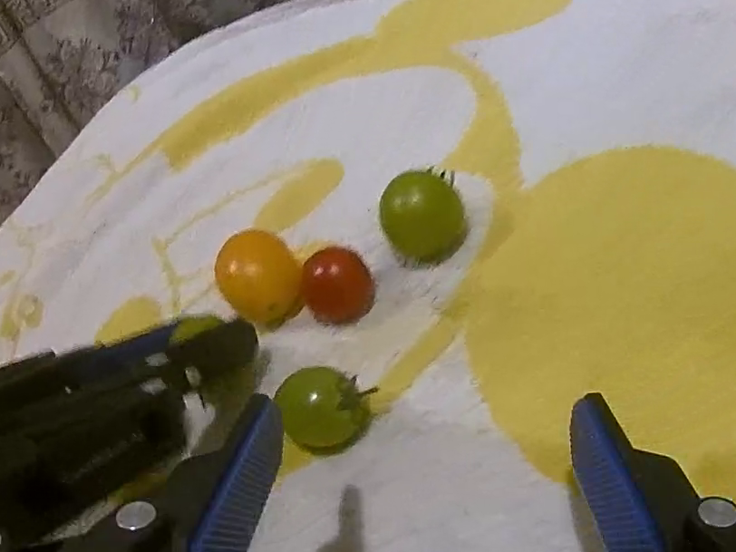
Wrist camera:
### If this photo were mirrored by mistake, on which side of the orange tomato near [258, 273] would the green tomato near [420, 212] appear, left or right?
left

### Shifting my gaze from the green tomato near [420, 212] to the orange tomato near [258, 273] in this shot, do my eyes move right or left?
left

